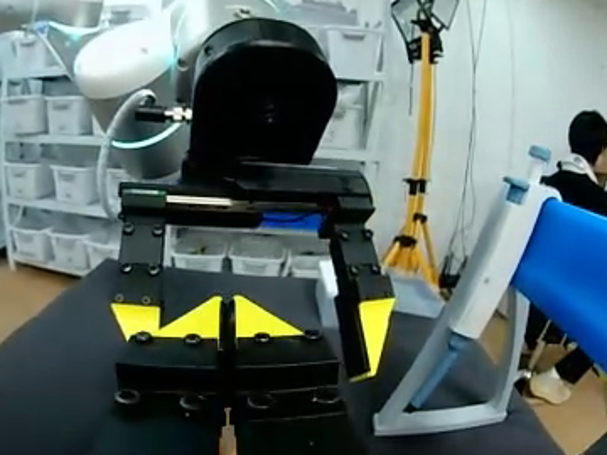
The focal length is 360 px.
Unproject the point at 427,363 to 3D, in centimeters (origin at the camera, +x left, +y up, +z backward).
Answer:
(-12.3, -13.2, -31.3)

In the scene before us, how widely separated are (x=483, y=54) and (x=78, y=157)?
3097mm

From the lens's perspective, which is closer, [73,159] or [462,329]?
[462,329]

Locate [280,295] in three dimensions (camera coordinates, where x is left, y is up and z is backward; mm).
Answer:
(39, -126, -649)

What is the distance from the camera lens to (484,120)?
233.9cm

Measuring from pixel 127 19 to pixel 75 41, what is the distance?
1.55 m

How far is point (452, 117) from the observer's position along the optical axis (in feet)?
7.59

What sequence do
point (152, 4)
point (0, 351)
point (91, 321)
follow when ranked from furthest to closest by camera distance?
1. point (152, 4)
2. point (91, 321)
3. point (0, 351)

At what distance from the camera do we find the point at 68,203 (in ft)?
5.88

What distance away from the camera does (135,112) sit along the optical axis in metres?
0.20

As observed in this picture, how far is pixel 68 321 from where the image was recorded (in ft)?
1.44

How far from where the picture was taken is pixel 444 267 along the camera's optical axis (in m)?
2.59

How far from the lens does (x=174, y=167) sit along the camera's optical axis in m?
0.36

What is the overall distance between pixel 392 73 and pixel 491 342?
1802 millimetres

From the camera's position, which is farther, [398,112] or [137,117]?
[398,112]

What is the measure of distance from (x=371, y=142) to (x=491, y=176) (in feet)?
3.52

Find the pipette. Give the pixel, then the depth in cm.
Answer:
(491,260), 22.9 cm

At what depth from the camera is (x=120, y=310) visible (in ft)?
0.41
